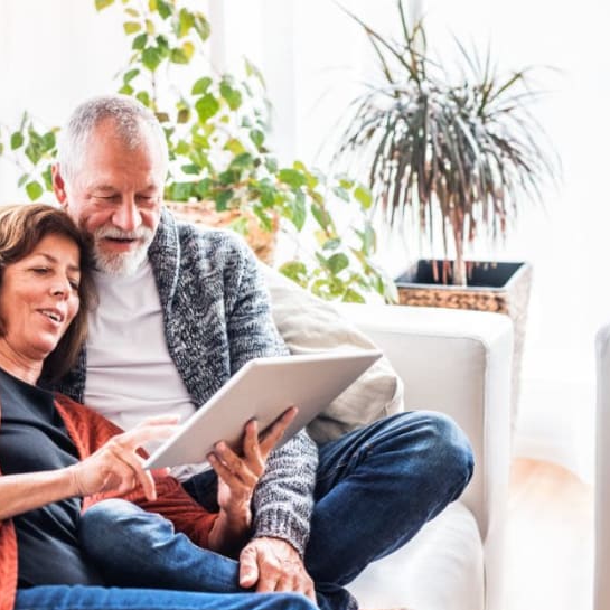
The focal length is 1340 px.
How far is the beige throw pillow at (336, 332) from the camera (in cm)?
235.7
